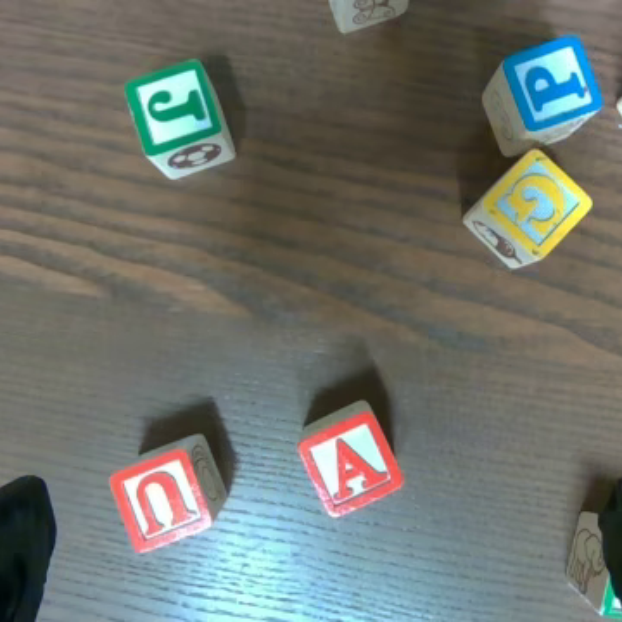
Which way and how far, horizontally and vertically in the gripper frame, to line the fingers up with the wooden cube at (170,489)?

0.053 m left and 0.073 m down

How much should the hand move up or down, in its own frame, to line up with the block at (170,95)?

0.053 m up

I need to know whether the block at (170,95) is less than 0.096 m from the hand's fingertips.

No

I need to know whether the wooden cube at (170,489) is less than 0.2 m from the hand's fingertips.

Yes

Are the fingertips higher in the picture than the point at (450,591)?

Yes

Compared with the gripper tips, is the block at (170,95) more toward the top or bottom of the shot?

Top

